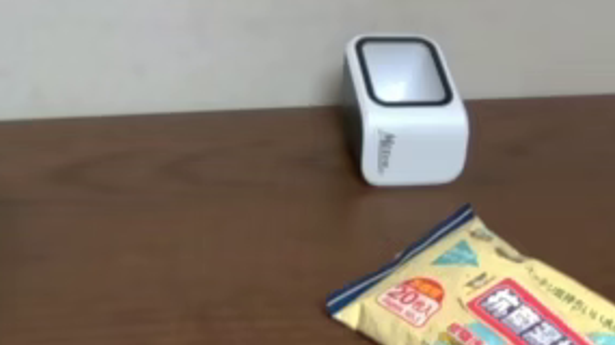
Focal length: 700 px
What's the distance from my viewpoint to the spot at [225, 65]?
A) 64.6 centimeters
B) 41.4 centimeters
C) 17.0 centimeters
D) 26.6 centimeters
A
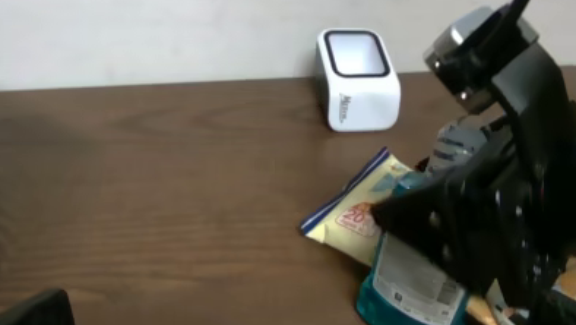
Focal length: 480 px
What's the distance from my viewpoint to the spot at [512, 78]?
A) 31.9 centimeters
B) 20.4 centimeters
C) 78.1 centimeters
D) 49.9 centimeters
B
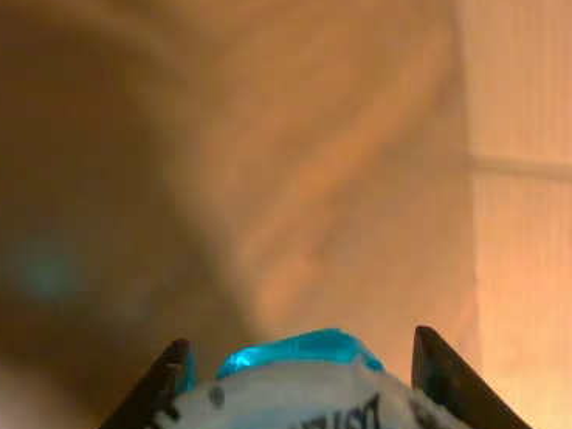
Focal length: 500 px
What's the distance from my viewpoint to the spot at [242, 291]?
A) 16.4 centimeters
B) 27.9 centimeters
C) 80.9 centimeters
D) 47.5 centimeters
A
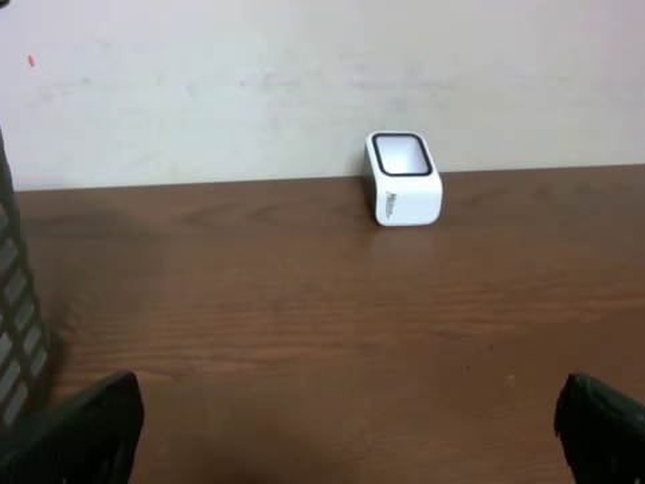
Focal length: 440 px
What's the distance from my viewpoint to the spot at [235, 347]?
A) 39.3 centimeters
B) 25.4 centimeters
A
